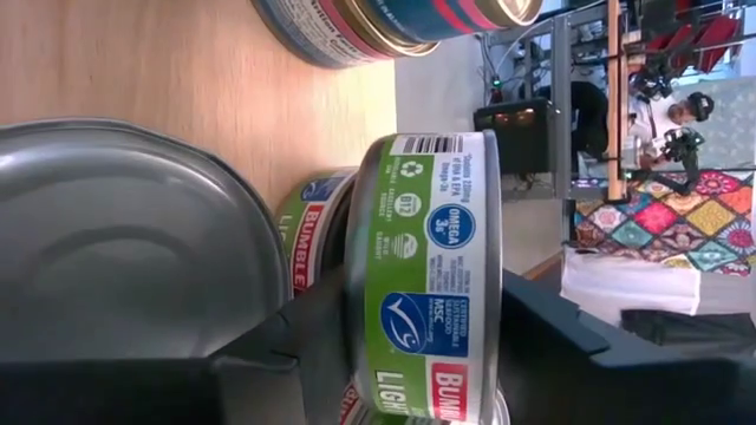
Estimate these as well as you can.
Would a leftward swipe starting at the silver lid @ (119, 249), as seen by the camera, head toward the green-labelled can @ (431, 237)?

no

If a spotlight sweeping sideways lit the silver lid @ (119, 249) first and then the green-labelled can @ (431, 237), which way was it moving, right or left?

right

